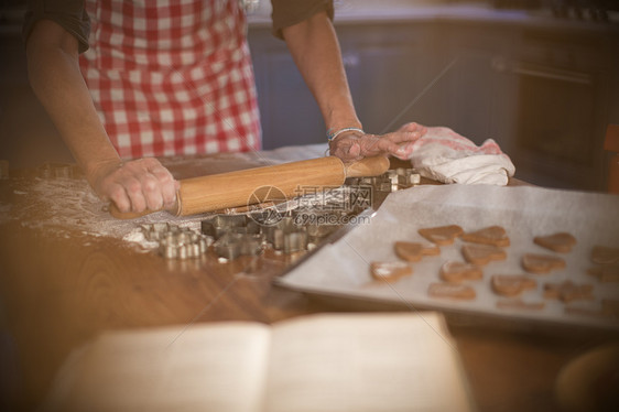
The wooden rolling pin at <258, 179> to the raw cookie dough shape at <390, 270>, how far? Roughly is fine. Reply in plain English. Looks like 1 ft.
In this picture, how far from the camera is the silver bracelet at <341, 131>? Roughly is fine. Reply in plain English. Approximately 5 ft.
